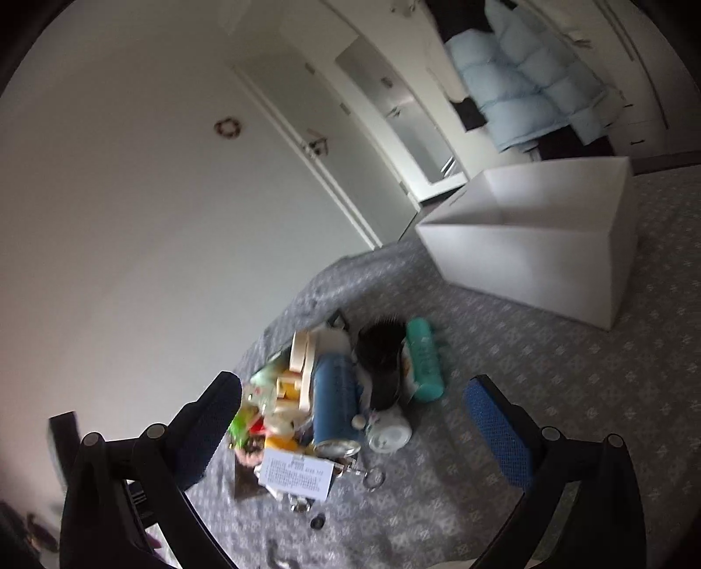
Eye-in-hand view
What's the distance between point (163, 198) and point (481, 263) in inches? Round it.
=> 57
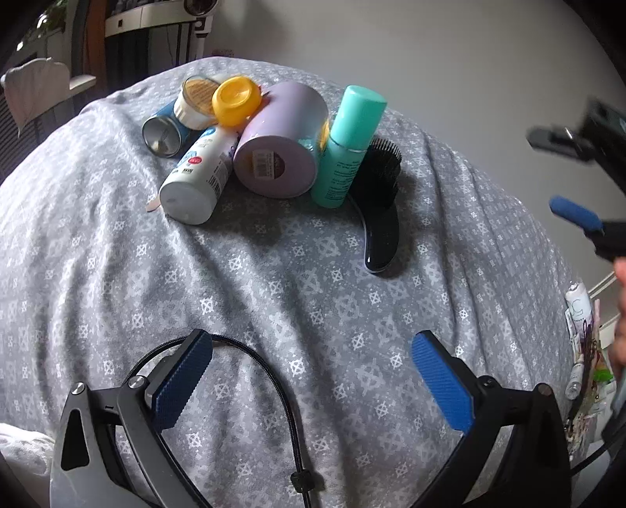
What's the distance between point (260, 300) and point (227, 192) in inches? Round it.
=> 4
